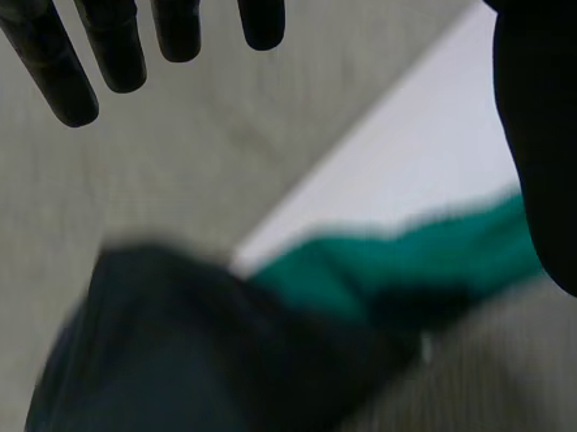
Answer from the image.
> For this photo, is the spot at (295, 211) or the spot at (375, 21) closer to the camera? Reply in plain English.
The nearer one is the spot at (295, 211).
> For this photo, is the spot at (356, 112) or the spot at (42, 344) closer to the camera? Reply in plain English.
The nearer one is the spot at (42, 344).
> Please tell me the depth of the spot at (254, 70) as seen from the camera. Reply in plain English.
The depth is 709 millimetres.
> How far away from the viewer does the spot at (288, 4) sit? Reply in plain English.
It's roughly 713 millimetres from the lens.
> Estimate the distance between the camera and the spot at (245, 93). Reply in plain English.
Approximately 708 millimetres.
